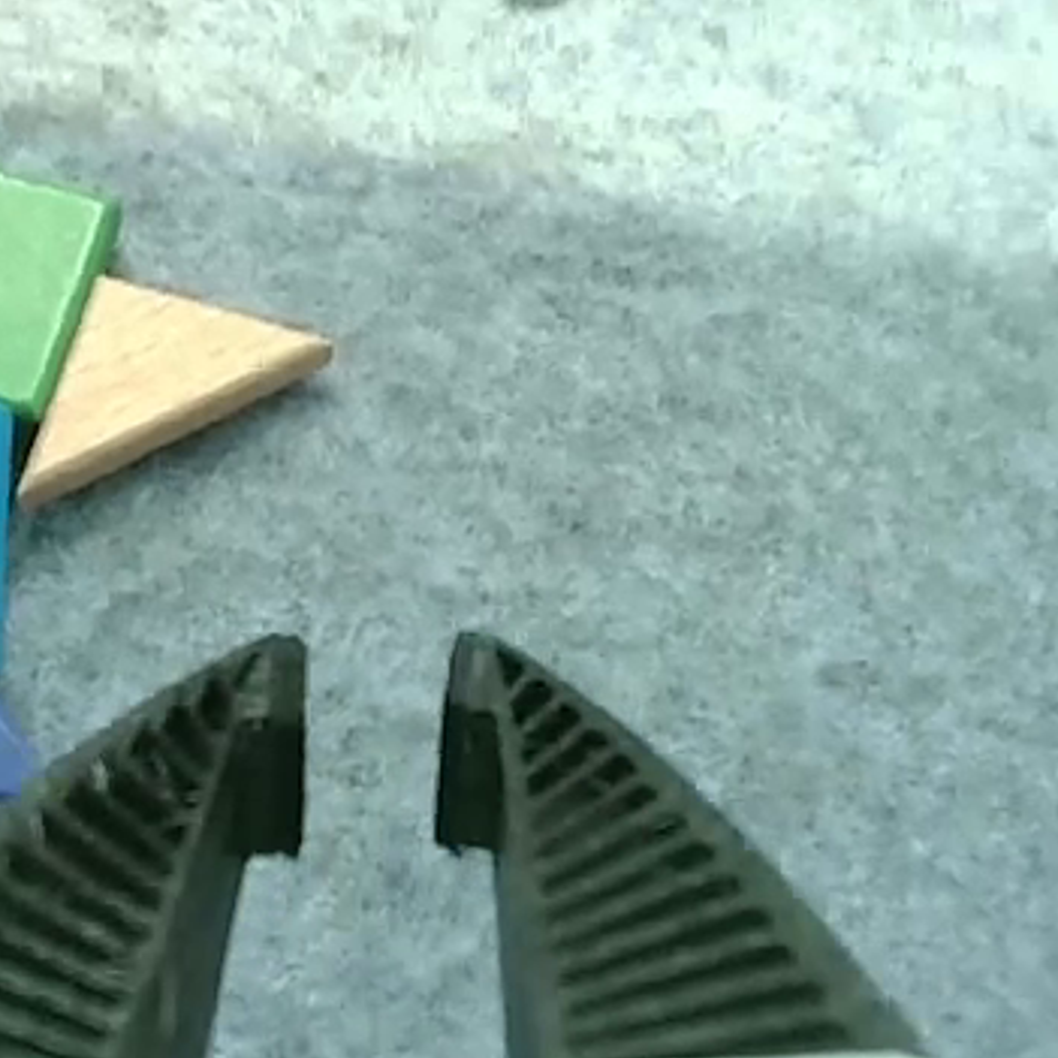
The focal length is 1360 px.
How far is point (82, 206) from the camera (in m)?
0.19
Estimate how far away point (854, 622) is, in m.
0.20
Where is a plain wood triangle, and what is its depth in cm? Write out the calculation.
Position in the image: (161, 363)
Edges: (105, 279), (180, 434)
Size in the image = √((180 − 105)² + (434 − 279)²) = 172 px
Real size ≈ 2.5 cm
Distance = focal length × real size ÷ size in the image = 1360 × 2.5 ÷ 172 = 19.8 cm
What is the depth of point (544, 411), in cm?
20.5
